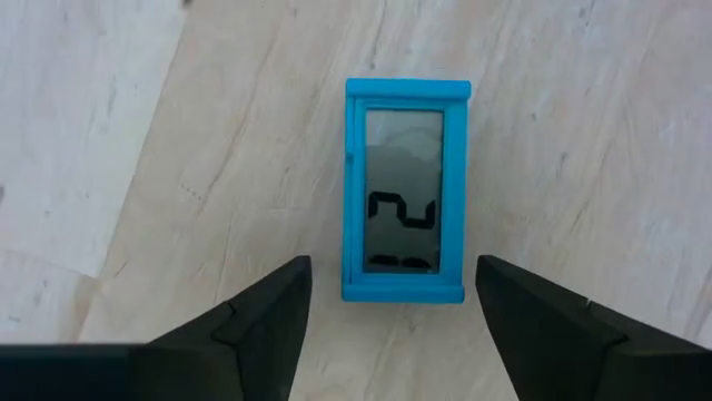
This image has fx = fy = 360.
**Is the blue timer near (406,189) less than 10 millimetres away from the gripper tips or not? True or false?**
False

